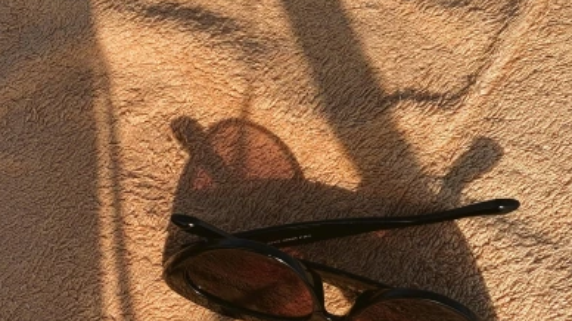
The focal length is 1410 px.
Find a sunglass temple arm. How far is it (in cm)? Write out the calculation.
Position in the image: (342, 226)
Edges: (177, 226), (519, 205)
Size in pixels = sqrt((519 - 177)^2 + (226 - 205)^2) = 343 px
Physical size: about 14.2 cm
Depth = focal length * physical size / size in pixels = 1410 * 14.2 / 343 = 58.4 cm
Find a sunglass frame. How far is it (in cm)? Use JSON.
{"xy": [323, 314], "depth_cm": 58.0}
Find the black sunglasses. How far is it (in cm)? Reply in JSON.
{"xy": [302, 290], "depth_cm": 57.4}
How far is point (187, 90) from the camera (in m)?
0.614
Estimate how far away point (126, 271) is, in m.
0.601
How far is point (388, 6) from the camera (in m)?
0.608
